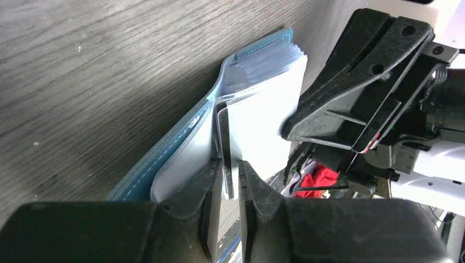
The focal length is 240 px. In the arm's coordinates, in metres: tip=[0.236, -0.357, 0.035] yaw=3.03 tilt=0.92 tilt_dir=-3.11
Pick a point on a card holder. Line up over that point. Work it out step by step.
Card holder: pixel (185, 150)
Where the gripper would land: (228, 161)
Gap right in the picture ≈ -0.030 m
Gap up in the picture ≈ 0.035 m
Picture right, in the arm's axes = (cos(yaw), sin(yaw)) = (cos(3.03), sin(3.03)) = (-0.994, 0.111)
Picture up, in the arm's axes = (-sin(yaw), cos(yaw)) = (-0.111, -0.994)
Move = gap right × picture right + gap up × picture up = -0.030 × (-0.994, 0.111) + 0.035 × (-0.111, -0.994) = (0.026, -0.038) m
Target = tip + move = (0.236, -0.357) + (0.026, -0.038) = (0.262, -0.395) m
Length of the move = √(0.026² + (-0.038)²) = 0.046 m
Lined up before moving (within 0.02 m)? 0.046 ≥ 0.02, so no
